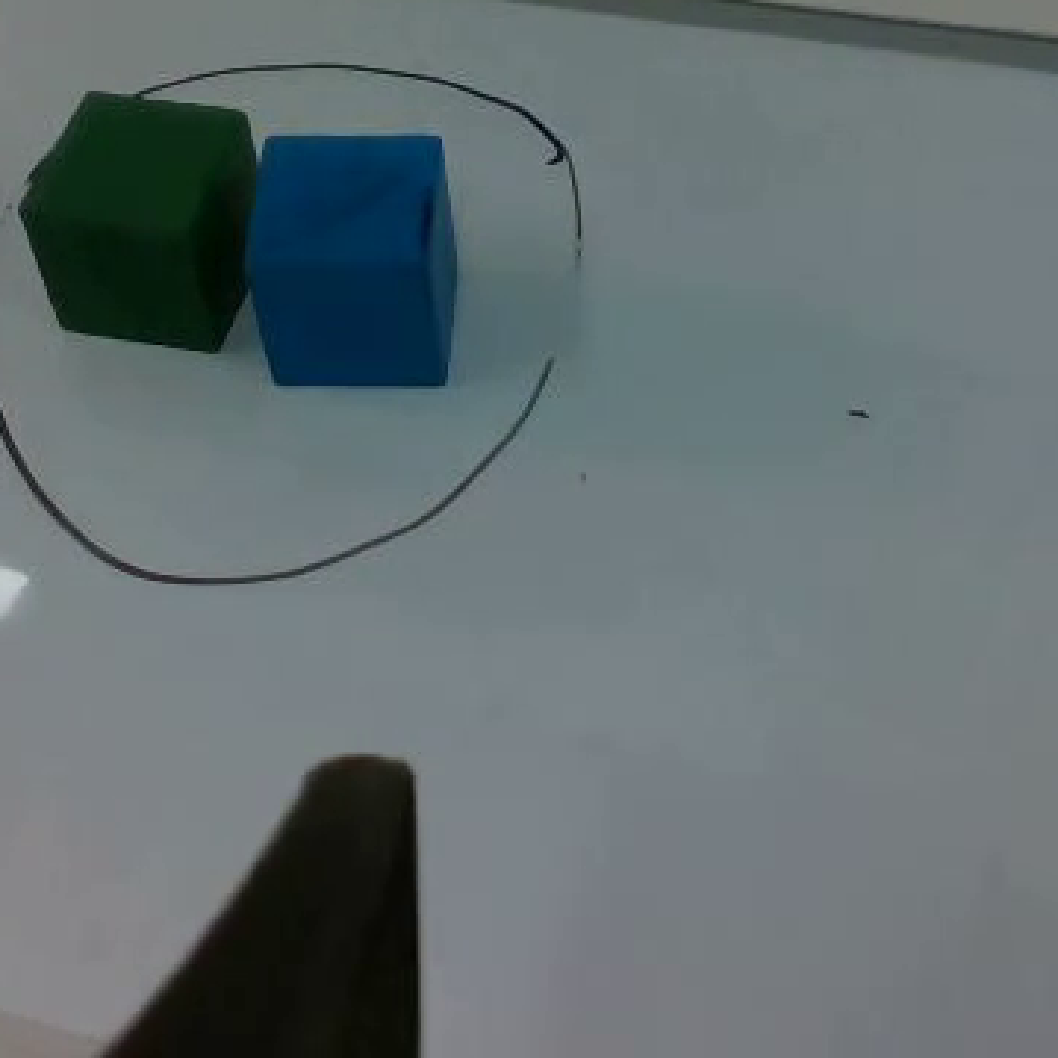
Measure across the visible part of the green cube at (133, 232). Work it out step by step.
Actual size ≈ 6.7 cm
Endpoints: (121, 337), (149, 100)
Size in the image = √((149 − 121)² + (337 − 100)²) = 239 px
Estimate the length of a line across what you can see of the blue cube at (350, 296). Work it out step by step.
Actual size ≈ 6.7 cm
Endpoints: (350, 137), (350, 384)
Size in the image = 384 − 137 = 247 px
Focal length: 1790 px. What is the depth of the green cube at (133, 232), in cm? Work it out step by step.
Distance from the camera = focal length × actual size ÷ size in the image = 1790 × 6.7 ÷ 239 = 50.2 cm
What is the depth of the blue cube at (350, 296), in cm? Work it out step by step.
Distance from the camera = focal length × actual size ÷ size in the image = 1790 × 6.7 ÷ 247 = 48.6 cm
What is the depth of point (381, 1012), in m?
0.097
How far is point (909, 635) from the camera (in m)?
0.435
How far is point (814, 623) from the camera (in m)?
0.439
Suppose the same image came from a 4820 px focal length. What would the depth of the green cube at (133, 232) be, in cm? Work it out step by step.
Distance from the camera = focal length × actual size ÷ size in the image = 4820 × 6.7 ÷ 239 = 135.1 cm
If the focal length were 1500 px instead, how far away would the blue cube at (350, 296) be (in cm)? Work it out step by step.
Distance from the camera = focal length × actual size ÷ size in the image = 1500 × 6.7 ÷ 247 = 40.7 cm
